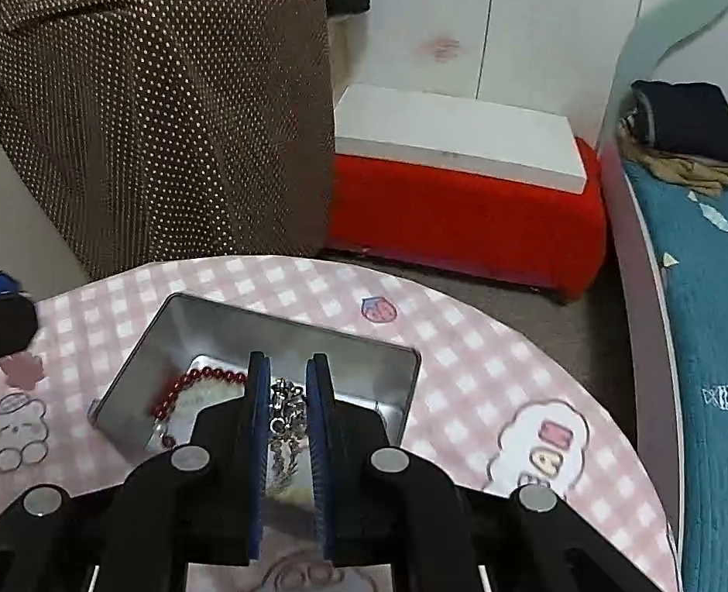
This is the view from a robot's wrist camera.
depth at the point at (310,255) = 42.1 inches
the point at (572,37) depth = 40.3 inches
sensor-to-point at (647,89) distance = 36.6 inches
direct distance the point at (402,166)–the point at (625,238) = 21.6 inches
